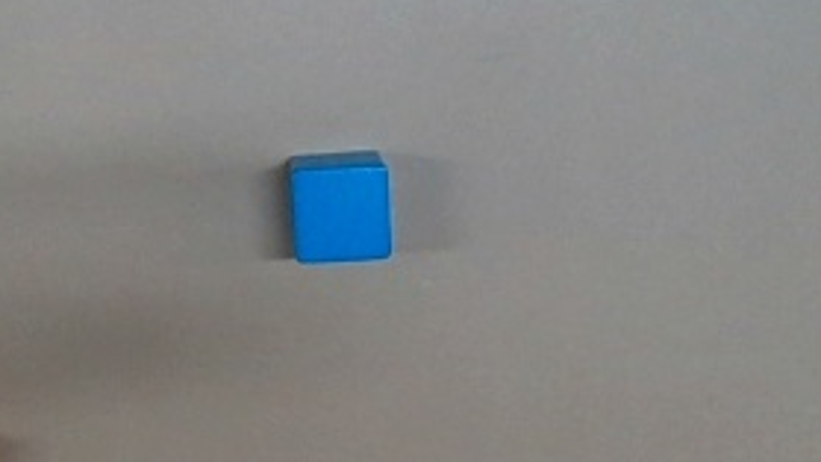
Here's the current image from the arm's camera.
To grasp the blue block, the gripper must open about 5 centimetres.
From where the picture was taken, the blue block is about 58 centimetres away.
